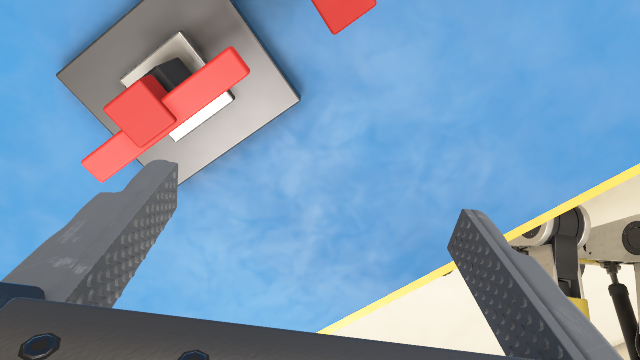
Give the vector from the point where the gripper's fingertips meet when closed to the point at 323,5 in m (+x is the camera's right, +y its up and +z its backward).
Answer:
(0.001, 0.101, -0.046)

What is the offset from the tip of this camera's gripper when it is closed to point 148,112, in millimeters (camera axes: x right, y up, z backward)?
(-98, 50, -67)

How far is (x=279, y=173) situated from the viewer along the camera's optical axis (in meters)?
0.338

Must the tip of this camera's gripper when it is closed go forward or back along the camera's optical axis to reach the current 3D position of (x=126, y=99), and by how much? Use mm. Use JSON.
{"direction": "forward", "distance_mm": 64}

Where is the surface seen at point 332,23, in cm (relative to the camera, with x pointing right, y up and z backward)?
(0.7, 8.3, -20.2)

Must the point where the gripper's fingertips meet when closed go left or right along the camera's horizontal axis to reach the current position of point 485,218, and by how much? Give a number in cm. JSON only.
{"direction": "right", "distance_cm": 6.3}

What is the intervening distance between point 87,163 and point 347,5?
0.180 m

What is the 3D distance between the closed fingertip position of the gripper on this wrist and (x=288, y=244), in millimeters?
225

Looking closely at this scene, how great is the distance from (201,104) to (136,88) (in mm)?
35

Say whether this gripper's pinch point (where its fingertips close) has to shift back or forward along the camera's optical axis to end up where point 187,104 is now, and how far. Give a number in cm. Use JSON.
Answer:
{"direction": "forward", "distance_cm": 6.9}

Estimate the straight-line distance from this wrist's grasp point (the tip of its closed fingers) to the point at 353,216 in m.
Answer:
0.209

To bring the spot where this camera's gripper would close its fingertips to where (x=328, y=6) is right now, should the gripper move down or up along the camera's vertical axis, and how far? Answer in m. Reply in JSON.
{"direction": "up", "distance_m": 0.101}

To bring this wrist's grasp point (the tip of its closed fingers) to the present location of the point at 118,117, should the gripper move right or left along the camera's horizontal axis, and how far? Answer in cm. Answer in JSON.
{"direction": "left", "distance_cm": 11.6}

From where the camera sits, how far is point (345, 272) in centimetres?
38.5

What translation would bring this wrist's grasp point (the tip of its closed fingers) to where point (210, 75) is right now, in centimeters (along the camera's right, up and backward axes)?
(-6.2, 7.0, -6.3)

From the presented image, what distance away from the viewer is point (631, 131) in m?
0.328

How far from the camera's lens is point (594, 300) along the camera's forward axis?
1382 millimetres

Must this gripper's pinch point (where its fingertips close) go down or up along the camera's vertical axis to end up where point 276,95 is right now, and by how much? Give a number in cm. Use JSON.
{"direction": "up", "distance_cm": 7.6}

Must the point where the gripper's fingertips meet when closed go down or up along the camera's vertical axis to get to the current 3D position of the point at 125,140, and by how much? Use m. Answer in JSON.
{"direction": "up", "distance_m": 0.035}
